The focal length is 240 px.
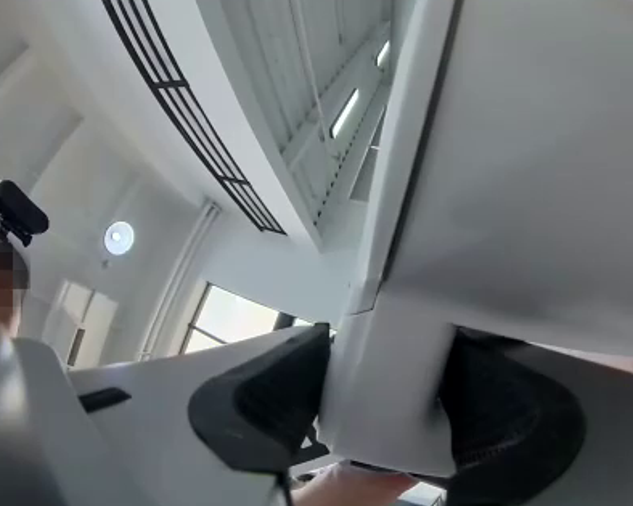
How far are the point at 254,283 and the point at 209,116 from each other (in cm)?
303.1

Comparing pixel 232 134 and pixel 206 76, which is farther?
pixel 232 134

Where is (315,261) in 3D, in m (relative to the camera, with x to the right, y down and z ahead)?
(-0.018, 0.145, 4.377)

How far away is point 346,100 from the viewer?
3444 mm

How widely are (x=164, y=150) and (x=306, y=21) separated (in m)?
2.711

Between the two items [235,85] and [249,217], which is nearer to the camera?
[235,85]

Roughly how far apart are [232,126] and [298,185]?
1531 millimetres

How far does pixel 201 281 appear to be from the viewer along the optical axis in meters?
4.718

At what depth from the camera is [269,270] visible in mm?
4501

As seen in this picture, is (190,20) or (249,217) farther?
(249,217)

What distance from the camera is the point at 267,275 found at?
4488 millimetres

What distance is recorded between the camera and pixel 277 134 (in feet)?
8.855

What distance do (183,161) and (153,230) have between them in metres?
1.599

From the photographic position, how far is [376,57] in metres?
4.154

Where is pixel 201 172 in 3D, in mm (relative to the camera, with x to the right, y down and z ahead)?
(-1805, -1157, 3586)

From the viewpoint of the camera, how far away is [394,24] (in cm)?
404.9

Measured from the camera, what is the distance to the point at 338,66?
10.788 feet

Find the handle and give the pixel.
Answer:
[392, 399]
